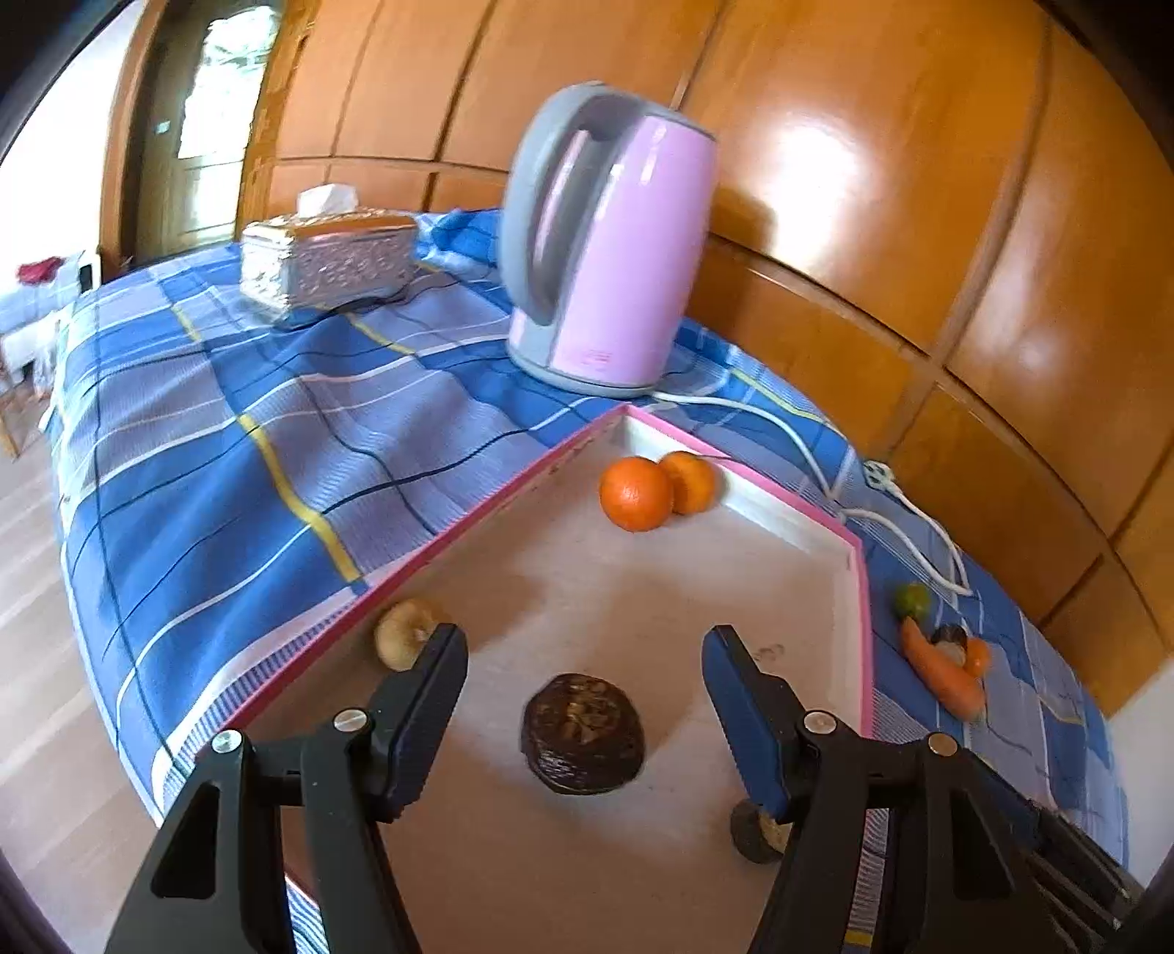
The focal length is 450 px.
grip width for the large orange near (633,488) (cm)	3.8
depth order the large orange near (633,488) vs the dark round fruit near (580,726) - farther	large orange
